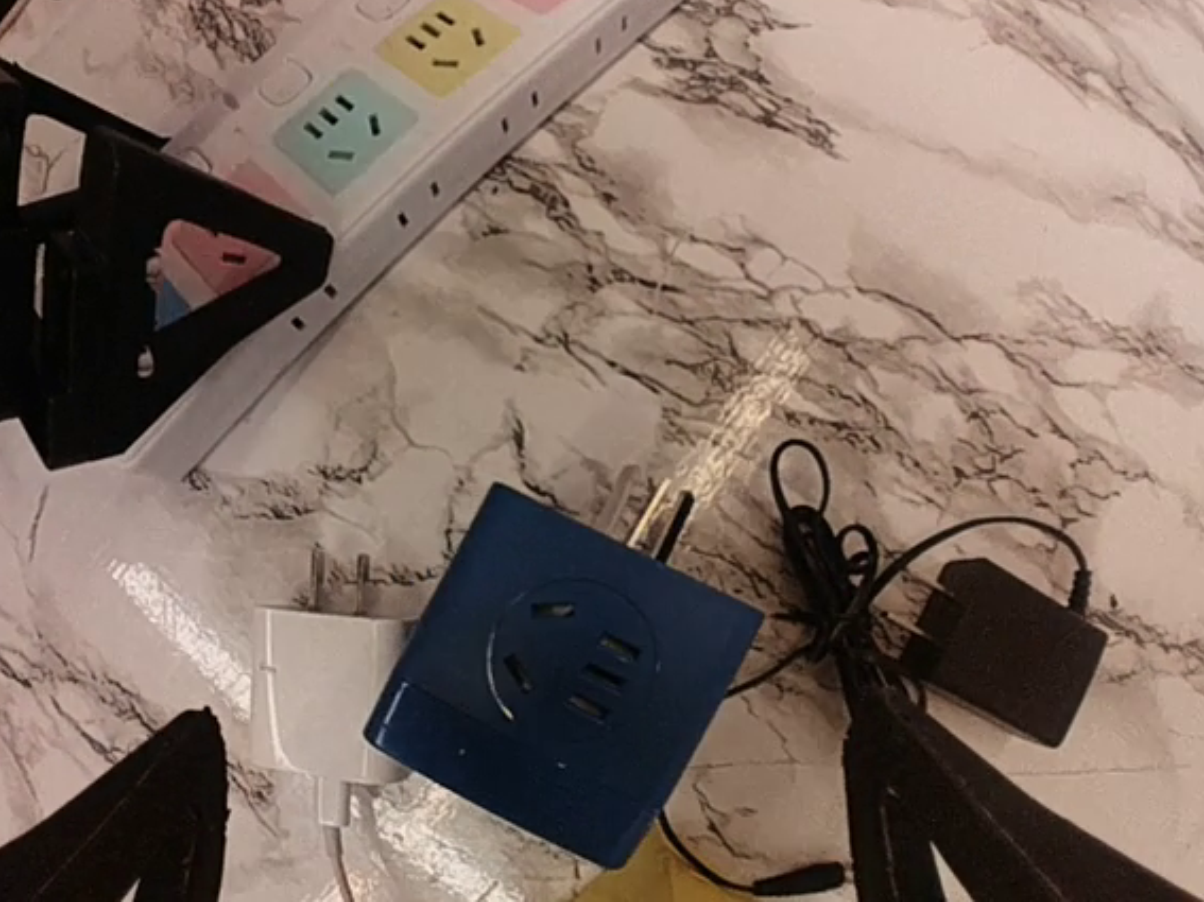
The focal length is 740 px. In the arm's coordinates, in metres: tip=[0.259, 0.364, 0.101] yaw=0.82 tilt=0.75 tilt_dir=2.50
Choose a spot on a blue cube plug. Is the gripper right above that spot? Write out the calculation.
Blue cube plug: pixel (559, 684)
Where the gripper would land: (545, 720)
Offset right in the image ≈ 0.002 m
Offset up in the image ≈ 0.006 m
Image right, in the arm's axes = (cos(yaw), sin(yaw)) = (cos(0.82), sin(0.82)) = (0.682, 0.731)
Image up, in the arm's axes = (-sin(yaw), cos(yaw)) = (-0.731, 0.682)
Move = offset right × image right + offset up × image up = 0.002 × (0.682, 0.731) + 0.006 × (-0.731, 0.682) = (-0.003, 0.006) m
New position = tip + move = (0.259, 0.364) + (-0.003, 0.006) = (0.256, 0.370) m
Length of the move = √((-0.003)² + 0.006²) = 0.007 m
Lined up (within 0.02 m)? 0.007 < 0.02, so yes
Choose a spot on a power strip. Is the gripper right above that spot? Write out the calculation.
Power strip: pixel (383, 107)
Where the gripper would land: (545, 720)
Offset right in the image ≈ -0.045 m
Offset up in the image ≈ 0.159 m
Image right, in the arm's axes = (cos(yaw), sin(yaw)) = (cos(0.82), sin(0.82)) = (0.682, 0.731)
Image up, in the arm's axes = (-sin(yaw), cos(yaw)) = (-0.731, 0.682)
Move = offset right × image right + offset up × image up = -0.045 × (0.682, 0.731) + 0.159 × (-0.731, 0.682) = (-0.147, 0.076) m
New position = tip + move = (0.259, 0.364) + (-0.147, 0.076) = (0.112, 0.440) m
Length of the move = √((-0.147)² + 0.076²) = 0.165 m
Lined up (within 0.02 m)? 0.165 ≥ 0.02, so no
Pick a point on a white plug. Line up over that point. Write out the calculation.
White plug: pixel (321, 667)
Where the gripper would land: (545, 720)
Offset right in the image ≈ -0.056 m
Offset up in the image ≈ 0.006 m
Image right, in the arm's axes = (cos(yaw), sin(yaw)) = (cos(0.82), sin(0.82)) = (0.682, 0.731)
Image up, in the arm's axes = (-sin(yaw), cos(yaw)) = (-0.731, 0.682)
Move = offset right × image right + offset up × image up = -0.056 × (0.682, 0.731) + 0.006 × (-0.731, 0.682) = (-0.043, -0.037) m
New position = tip + move = (0.259, 0.364) + (-0.043, -0.037) = (0.216, 0.327) m
Length of the move = √((-0.043)² + (-0.037)²) = 0.057 m
Lined up before moving (within 0.02 m)? 0.057 ≥ 0.02, so no
